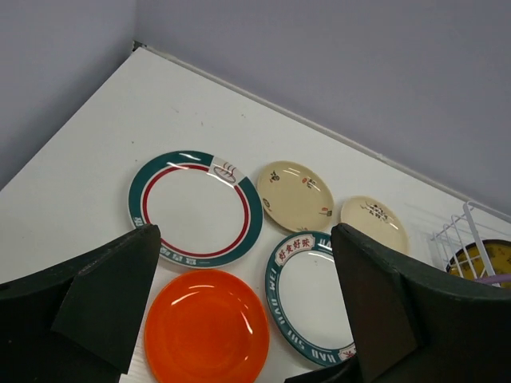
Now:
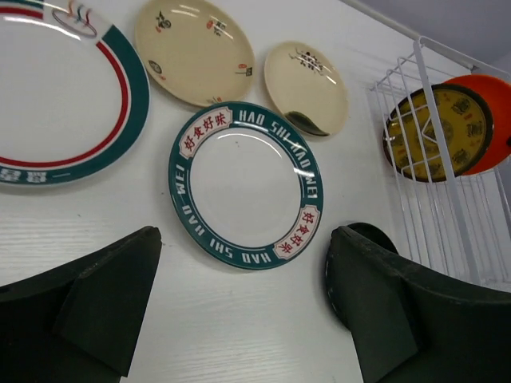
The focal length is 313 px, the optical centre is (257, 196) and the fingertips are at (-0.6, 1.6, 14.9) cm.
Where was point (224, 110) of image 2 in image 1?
[309, 236]
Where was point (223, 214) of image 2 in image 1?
[300, 313]
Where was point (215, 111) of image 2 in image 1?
[302, 236]
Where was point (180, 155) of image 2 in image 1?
[274, 262]
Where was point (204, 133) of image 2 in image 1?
[292, 250]
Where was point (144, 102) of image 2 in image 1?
[258, 224]
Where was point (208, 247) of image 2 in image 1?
[286, 335]
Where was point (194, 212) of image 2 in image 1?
[279, 305]
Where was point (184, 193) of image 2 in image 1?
[274, 290]
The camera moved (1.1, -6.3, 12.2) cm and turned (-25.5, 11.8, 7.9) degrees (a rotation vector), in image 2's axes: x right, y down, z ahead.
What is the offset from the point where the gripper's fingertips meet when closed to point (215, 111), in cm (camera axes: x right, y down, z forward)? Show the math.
In image 1: (302, 236)
Lens distortion: small
Corrected for the turn = (302, 236) rotated by (25.5, -11.8, -7.9) degrees = (232, 91)
Parallax in y = 91 - 111 = -20 px
Pixels from centre = 91 - 196 = -105 px
Depth = (focal length * move down - pixels from centre * move ahead) / parallax = (313 * (-6.3) - (-105) * 12.2) / (-20) = (-1971.9 - (-1281)) / (-20) = -690.9 / (-20) = 34.5 cm
Right of the camera = (x - centre x) * depth / focal length = (215 - 257) * 34.5 / 313 = -4.6 cm
Down from the camera = (y - centre y) * depth / focal length = (111 - 196) * 34.5 / 313 = -9.4 cm
Offset = (right, down, depth) - fingertips = (-4.6, -9.4, 34.5) - (-0.6, 1.6, 14.9) = (-4.0, -11.0, 19.6) cm
Between the fingers? no
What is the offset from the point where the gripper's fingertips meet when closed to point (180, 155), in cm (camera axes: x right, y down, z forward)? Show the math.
In image 1: (274, 262)
Lens distortion: small
Corrected for the turn = (274, 262) rotated by (25.5, -11.8, -7.9) degrees = (207, 122)
Parallax in y = 122 - 155 = -33 px
Pixels from centre = 122 - 196 = -74 px
Depth = (focal length * move down - pixels from centre * move ahead) / parallax = (313 * (-6.3) - (-74) * 12.2) / (-33) = (-1971.9 - (-902.8)) / (-33) = -1069.1 / (-33) = 32.4 cm
Right of the camera = (x - centre x) * depth / focal length = (180 - 257) * 32.4 / 313 = -8.0 cm
Down from the camera = (y - centre y) * depth / focal length = (155 - 196) * 32.4 / 313 = -4.2 cm
Offset = (right, down, depth) - fingertips = (-8.0, -4.2, 32.4) - (-0.6, 1.6, 14.9) = (-7.4, -5.8, 17.5) cm
Between the fingers? no
